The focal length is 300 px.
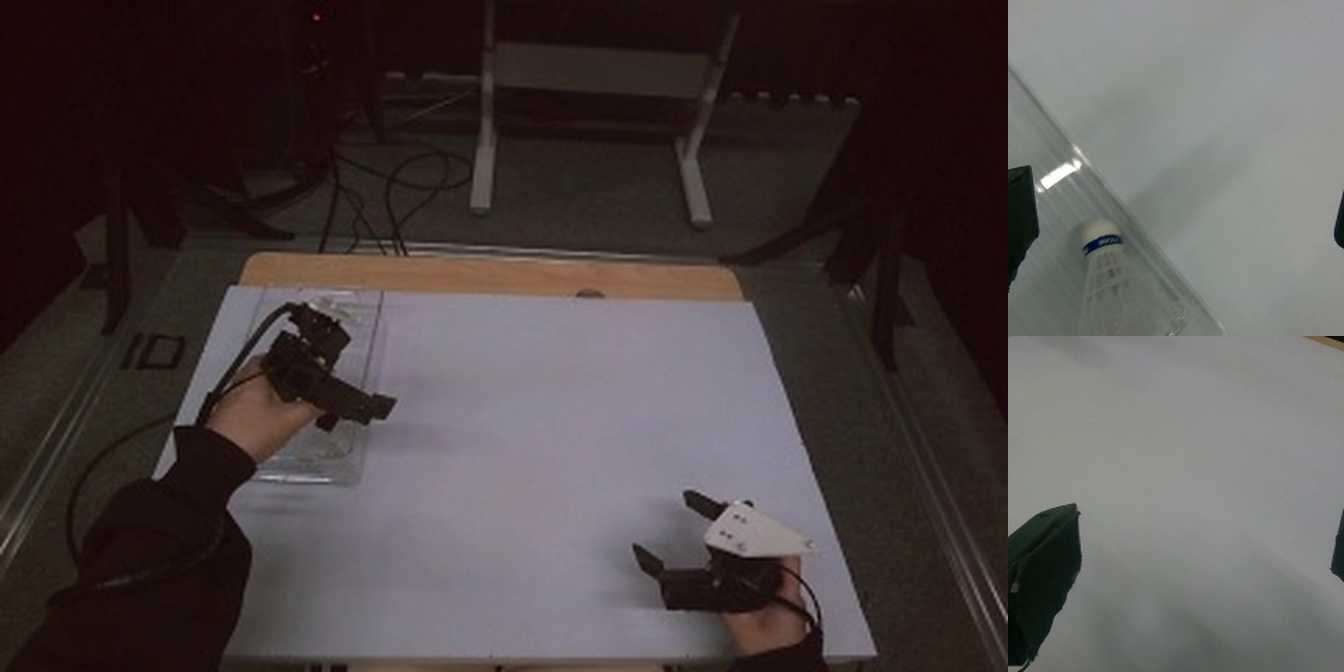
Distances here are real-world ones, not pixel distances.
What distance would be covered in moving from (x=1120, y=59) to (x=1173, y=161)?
0.10 metres

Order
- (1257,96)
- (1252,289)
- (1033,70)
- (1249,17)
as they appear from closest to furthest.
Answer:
(1252,289), (1033,70), (1257,96), (1249,17)

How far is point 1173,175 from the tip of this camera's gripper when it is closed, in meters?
0.12

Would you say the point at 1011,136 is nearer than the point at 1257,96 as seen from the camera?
Yes

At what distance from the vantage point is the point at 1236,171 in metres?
0.24

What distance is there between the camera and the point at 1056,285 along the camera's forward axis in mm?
195

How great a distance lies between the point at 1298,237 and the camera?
229 mm

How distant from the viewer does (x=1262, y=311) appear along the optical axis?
0.21 m

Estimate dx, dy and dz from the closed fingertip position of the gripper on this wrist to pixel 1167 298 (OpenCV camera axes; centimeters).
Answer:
(-1.0, 8.1, 9.0)

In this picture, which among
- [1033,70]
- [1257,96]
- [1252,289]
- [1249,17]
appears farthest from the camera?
[1249,17]

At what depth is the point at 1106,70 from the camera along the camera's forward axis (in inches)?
9.60

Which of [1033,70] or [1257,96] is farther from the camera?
[1257,96]

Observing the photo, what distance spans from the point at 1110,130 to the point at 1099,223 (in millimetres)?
70

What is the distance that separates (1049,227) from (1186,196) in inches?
3.91

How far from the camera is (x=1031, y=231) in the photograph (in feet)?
0.28

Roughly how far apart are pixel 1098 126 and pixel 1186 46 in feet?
0.34

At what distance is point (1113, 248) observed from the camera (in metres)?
0.21

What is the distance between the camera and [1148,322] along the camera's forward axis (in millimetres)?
196

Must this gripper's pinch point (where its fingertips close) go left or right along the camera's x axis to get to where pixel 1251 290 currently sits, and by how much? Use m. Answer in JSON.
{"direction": "right", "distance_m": 0.048}

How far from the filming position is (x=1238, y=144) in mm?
243

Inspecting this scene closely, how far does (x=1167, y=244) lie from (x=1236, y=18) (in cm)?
20.9

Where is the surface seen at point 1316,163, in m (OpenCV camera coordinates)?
(0.112, -0.004, 0.248)

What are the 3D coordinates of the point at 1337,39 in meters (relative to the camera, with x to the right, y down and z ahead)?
(0.149, -0.118, 0.288)

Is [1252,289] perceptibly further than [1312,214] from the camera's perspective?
No

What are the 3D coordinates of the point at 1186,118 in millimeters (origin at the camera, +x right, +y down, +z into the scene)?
(8, -40, 243)

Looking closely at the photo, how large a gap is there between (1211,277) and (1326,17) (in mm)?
261

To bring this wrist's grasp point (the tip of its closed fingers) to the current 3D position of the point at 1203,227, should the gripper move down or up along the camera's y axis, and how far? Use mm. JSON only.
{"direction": "down", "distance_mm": 36}
